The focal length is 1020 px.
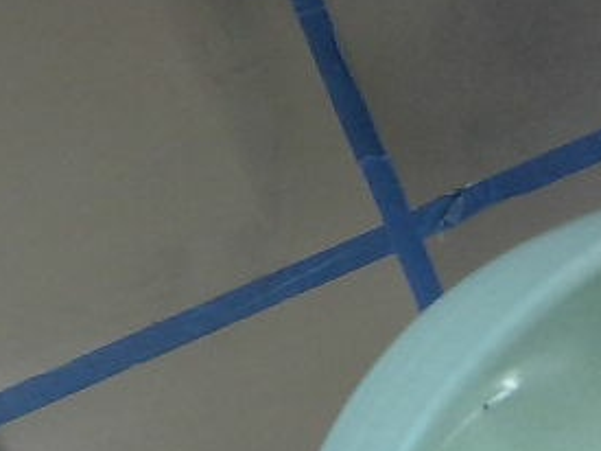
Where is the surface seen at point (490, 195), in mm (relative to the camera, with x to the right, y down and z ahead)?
(63, -10, 346)

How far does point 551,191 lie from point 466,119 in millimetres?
38

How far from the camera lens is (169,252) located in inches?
12.75

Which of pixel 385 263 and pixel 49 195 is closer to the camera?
pixel 49 195

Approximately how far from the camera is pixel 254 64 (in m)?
0.327

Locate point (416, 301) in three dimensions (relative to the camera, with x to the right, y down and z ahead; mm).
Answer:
(38, 25, 342)

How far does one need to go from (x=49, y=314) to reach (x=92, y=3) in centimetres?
9.9

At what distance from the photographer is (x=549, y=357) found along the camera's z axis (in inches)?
7.90

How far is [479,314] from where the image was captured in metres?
0.160

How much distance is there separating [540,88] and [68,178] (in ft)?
0.520

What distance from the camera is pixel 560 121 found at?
13.79 inches

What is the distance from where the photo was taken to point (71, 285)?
0.318 m

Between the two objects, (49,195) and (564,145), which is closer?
(49,195)

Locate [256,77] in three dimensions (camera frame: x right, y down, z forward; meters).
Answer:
(-0.014, -0.047, 0.328)

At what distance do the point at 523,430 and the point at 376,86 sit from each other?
161 mm

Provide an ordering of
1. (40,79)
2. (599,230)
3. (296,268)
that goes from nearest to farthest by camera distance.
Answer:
1. (599,230)
2. (40,79)
3. (296,268)

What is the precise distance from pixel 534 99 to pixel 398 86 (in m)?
0.047

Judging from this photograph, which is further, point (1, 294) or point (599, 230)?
point (1, 294)

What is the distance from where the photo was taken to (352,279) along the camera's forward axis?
1.107 ft

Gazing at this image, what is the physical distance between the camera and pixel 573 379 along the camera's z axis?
8.08 inches

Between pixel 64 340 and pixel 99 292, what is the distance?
0.019 meters

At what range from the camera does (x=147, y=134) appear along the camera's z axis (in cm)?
32.1

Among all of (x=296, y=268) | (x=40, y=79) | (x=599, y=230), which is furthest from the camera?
(x=296, y=268)
